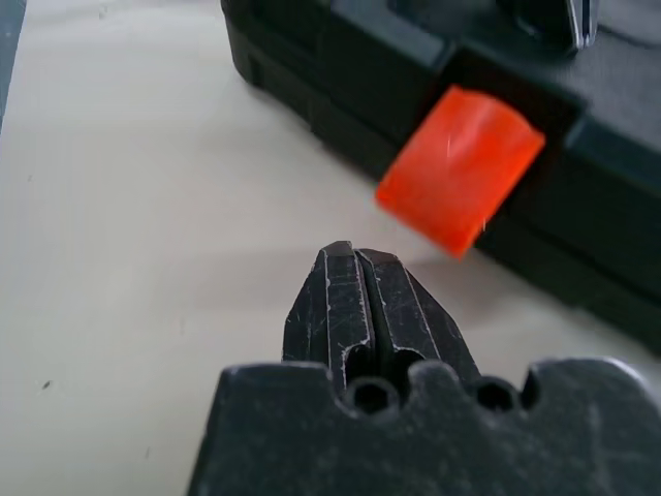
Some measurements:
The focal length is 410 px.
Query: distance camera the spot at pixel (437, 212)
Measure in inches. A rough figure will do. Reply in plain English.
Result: The camera sees the spot at pixel (437, 212) at a depth of 4 inches.
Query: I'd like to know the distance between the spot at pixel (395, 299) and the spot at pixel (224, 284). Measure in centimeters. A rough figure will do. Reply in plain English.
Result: The distance of the spot at pixel (395, 299) from the spot at pixel (224, 284) is about 6 centimeters.
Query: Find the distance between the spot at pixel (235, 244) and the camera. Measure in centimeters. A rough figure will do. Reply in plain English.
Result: The spot at pixel (235, 244) is at a depth of 13 centimeters.
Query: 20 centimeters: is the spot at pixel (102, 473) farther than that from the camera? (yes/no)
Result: no
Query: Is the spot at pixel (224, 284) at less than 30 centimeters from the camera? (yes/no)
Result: yes
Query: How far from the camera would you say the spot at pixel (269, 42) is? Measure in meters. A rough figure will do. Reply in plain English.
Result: In this image, the depth of the spot at pixel (269, 42) is roughly 0.15 meters.
